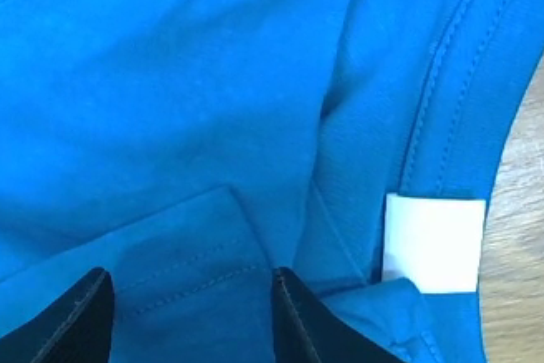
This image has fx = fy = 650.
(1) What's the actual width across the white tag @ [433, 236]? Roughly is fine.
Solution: That'd be about 1 in.
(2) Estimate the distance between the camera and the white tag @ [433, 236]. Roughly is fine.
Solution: About 6 in from the camera.
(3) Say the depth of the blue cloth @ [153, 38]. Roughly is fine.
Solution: Approximately 6 in.
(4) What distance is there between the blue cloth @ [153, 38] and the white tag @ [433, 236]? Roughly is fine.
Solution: About 3 in, straight-line.
